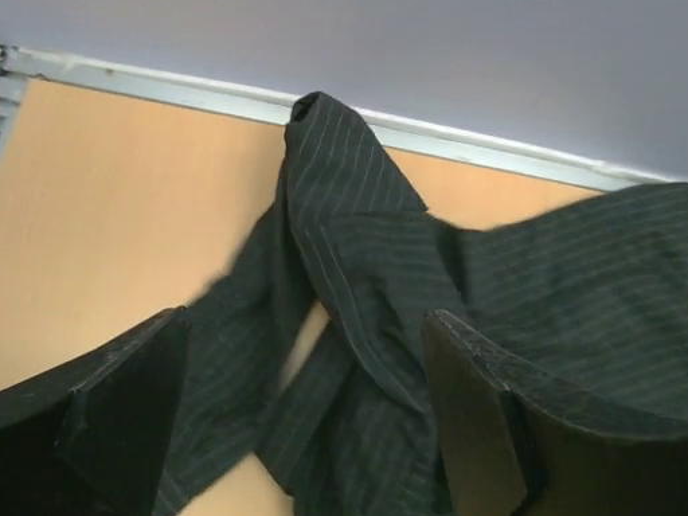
### Which has more distance from the camera: point (x=677, y=341) or point (x=328, y=296)?
A) point (x=677, y=341)
B) point (x=328, y=296)
A)

### Tell me the distance between the camera and point (x=546, y=276).
A) 30.7 cm
B) 49.9 cm
C) 81.3 cm
B)

### For this image, is point (x=340, y=194) less than 70 cm away from the camera?
A) No
B) Yes
B)

### What's the as-the-crow-flies distance from point (x=570, y=126) to point (x=110, y=164)?
A) 20.9 cm
B) 42.8 cm
B)

### dist point (x=215, y=389) to point (x=677, y=341)?
A) 362.3 cm
B) 86.8 cm
C) 42.5 cm
D) 177.3 cm
C)

### Depth check: is point (x=570, y=126) in front of point (x=215, y=389) from the camera's point of view?
A) Yes
B) No
B)

### how far away is point (x=110, y=164) from the camera in this shot
A) 46.9 cm
B) 96.3 cm
A)

### Based on this photo, what's the distance between point (x=546, y=276) and point (x=340, y=194)?
A) 32.6 cm
B) 21.4 cm
B)

